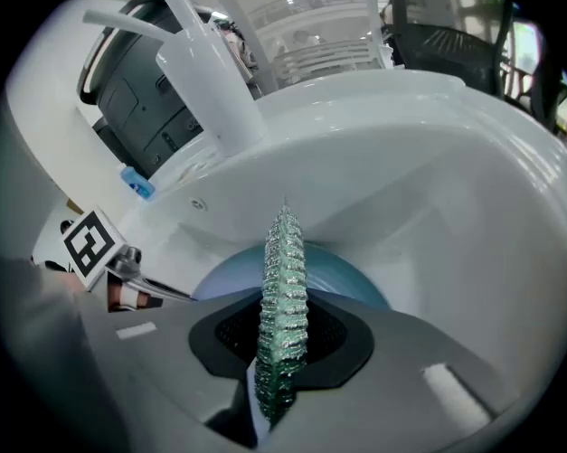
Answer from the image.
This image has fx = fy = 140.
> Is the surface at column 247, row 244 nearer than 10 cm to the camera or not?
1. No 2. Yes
1.
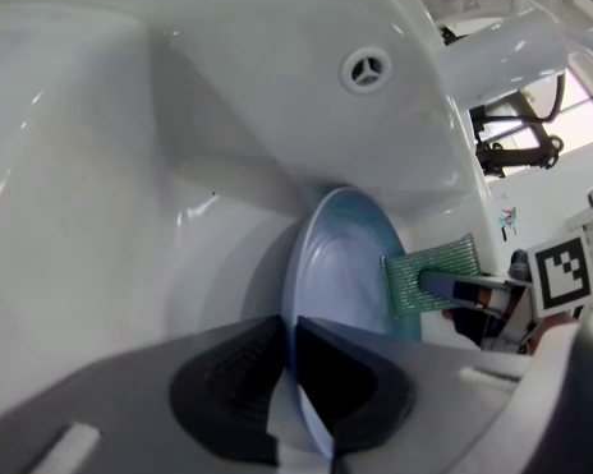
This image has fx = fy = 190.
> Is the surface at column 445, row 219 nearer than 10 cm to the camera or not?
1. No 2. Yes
1.
